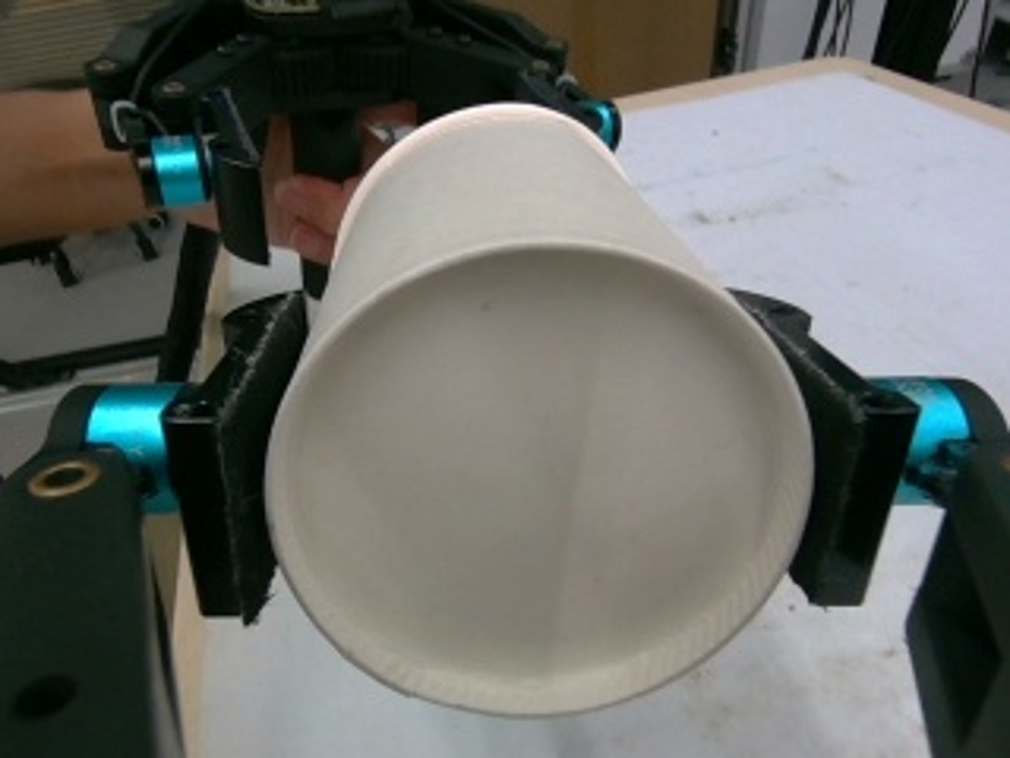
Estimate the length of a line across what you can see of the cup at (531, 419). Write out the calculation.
Real size ≈ 5.8 cm
Opposite edges: (310, 613), (705, 269)
Size in the image = √((705 - 310)² + (613 - 269)²) = 524 px
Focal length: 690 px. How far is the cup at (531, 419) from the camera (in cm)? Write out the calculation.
Distance = focal length · real size / size in the image = 690 · 5.8 / 524 = 7.6 cm
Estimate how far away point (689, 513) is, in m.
0.079
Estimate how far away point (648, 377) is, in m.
0.073
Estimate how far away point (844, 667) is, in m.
0.191
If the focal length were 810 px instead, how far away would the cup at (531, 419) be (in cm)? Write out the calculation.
Distance = focal length · real size / size in the image = 810 · 5.8 / 524 = 9.0 cm
